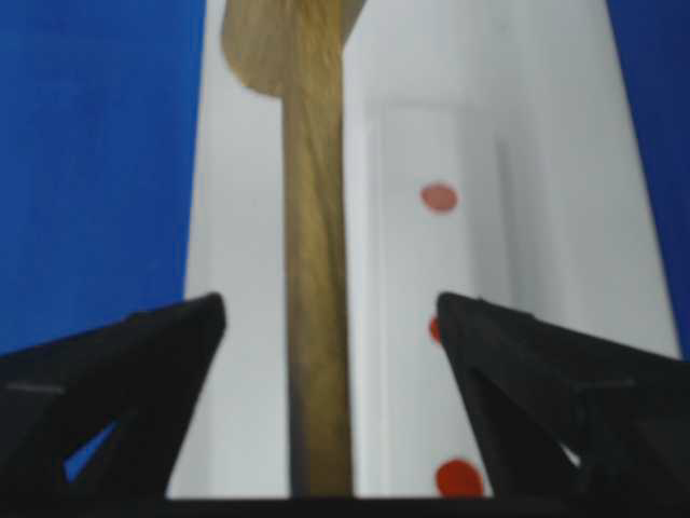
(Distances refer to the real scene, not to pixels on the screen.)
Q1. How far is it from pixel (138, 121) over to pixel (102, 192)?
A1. 4.4 centimetres.

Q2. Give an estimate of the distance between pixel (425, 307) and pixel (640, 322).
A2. 11.1 centimetres.

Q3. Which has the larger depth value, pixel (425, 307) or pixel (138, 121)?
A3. Pixel (138, 121).

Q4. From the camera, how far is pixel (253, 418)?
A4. 29.3 centimetres.

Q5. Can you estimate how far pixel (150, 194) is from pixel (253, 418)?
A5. 12.0 centimetres.

